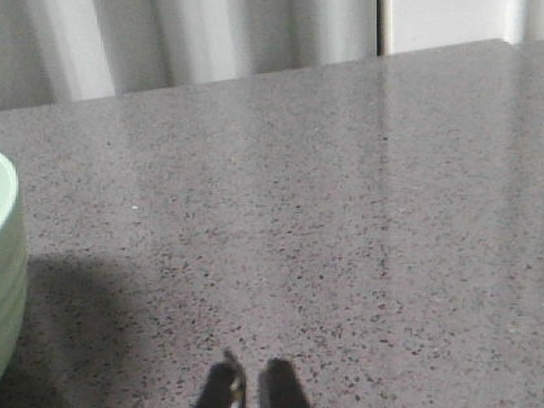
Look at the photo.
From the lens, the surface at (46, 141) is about 0.55 meters away.
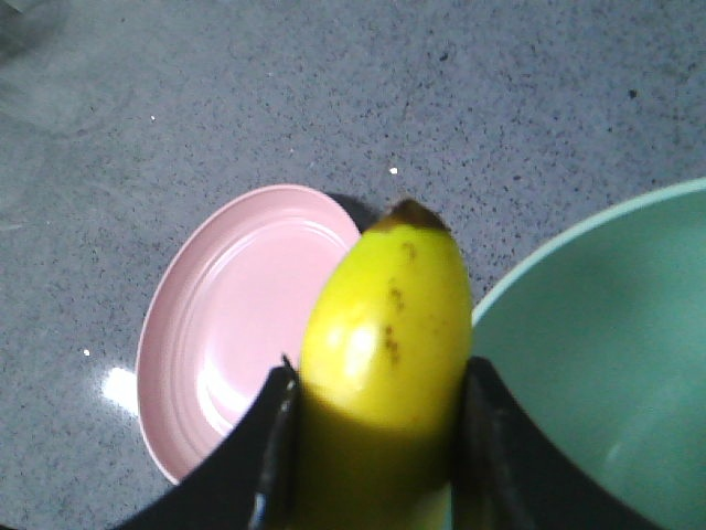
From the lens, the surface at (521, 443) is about 0.08 meters away.
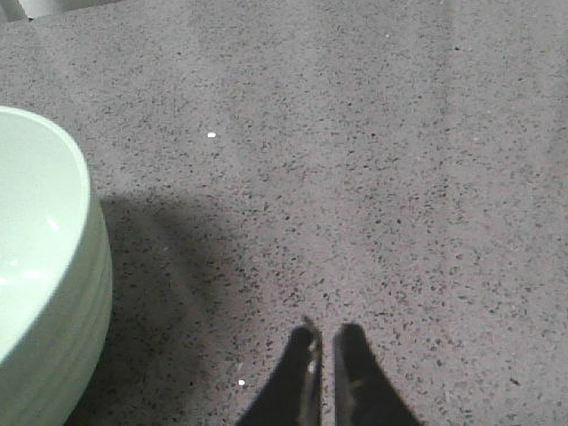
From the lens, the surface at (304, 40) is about 0.45 meters away.
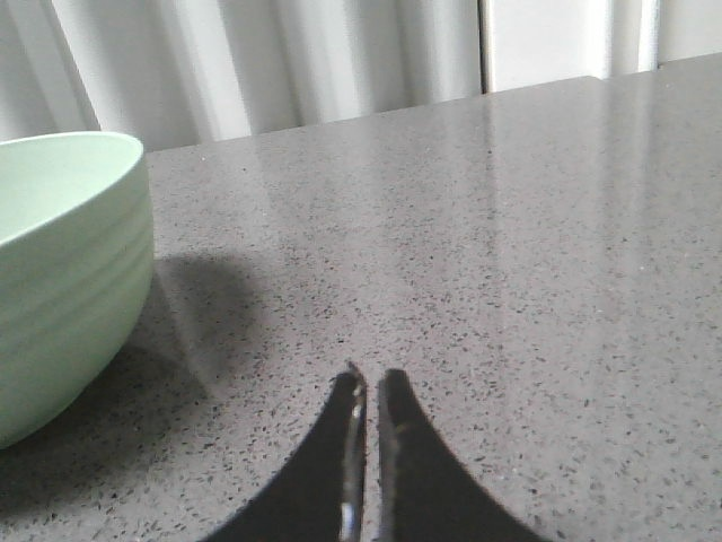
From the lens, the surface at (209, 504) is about 0.19 meters away.
